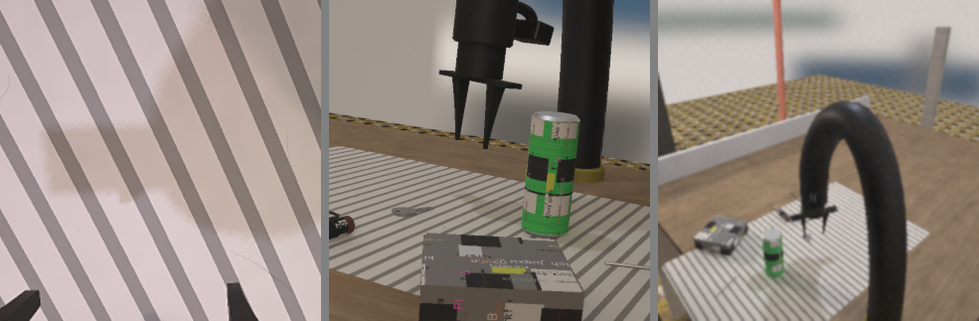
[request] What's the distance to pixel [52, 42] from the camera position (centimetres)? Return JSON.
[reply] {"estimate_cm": 20.6}
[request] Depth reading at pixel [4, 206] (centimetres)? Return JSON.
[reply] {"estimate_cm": 21.9}
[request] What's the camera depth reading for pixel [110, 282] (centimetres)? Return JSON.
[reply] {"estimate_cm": 21.9}
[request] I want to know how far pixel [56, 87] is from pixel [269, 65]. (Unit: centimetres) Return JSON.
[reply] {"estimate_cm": 8.8}
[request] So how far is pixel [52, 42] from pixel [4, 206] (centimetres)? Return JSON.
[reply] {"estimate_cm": 7.3}
